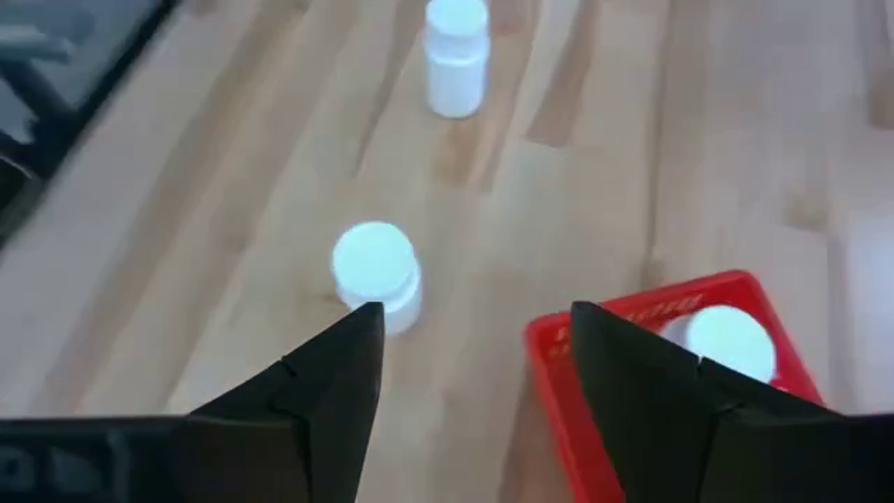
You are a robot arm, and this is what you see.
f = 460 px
Which horizontal direction in the frame leads the red basket at (x=650, y=308) to the bottle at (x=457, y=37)?
=> left
To get the bottle onto the red basket at (x=650, y=308), is the required image direction down or up?
=> down
Moving forward 40 cm, would the gripper's fingertips stop short of the bottle? Answer yes or no.
=> No.
Moving the gripper 12 cm ahead, are its fingertips carried past the red basket at (x=650, y=308)? Answer yes or no.
=> Yes.
